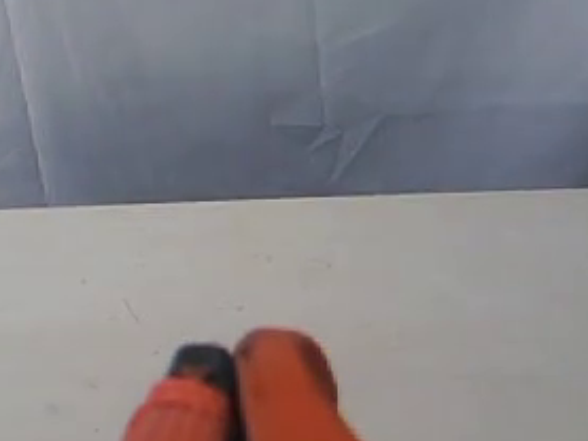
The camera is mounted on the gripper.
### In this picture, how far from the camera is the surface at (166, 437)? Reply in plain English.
The surface at (166, 437) has a depth from the camera of 9.5 cm.

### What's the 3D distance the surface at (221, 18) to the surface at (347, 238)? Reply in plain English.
Going straight from the surface at (221, 18) to the surface at (347, 238) covers 21.9 cm.

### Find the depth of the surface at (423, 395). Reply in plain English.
In this image, the depth of the surface at (423, 395) is roughly 56.1 cm.

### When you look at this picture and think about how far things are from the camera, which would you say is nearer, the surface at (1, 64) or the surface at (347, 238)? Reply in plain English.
Of the surface at (1, 64) and the surface at (347, 238), the camera is closer to the surface at (347, 238).

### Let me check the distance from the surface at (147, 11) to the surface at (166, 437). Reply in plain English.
The straight-line distance between the surface at (147, 11) and the surface at (166, 437) is 74.0 cm.

